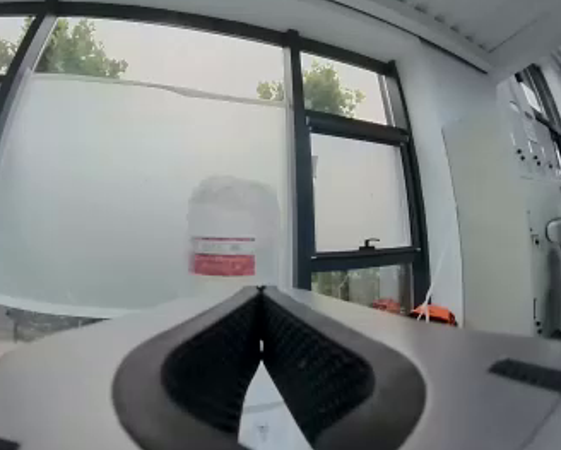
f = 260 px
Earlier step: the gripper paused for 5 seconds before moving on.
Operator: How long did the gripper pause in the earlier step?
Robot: 5 seconds
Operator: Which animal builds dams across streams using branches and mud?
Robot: The beaver builds dams from branches and mud.
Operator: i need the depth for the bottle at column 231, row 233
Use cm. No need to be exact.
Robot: 65
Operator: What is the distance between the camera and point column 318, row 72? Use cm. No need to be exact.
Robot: 158
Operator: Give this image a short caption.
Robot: Gripper facing a labelled container by windows
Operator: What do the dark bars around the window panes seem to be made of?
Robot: Painted metal
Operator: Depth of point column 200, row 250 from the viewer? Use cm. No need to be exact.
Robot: 66
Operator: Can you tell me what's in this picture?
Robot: A dark gripper points across a grey surface toward a whitish container with a red label, with large windows and some treetops behind it.
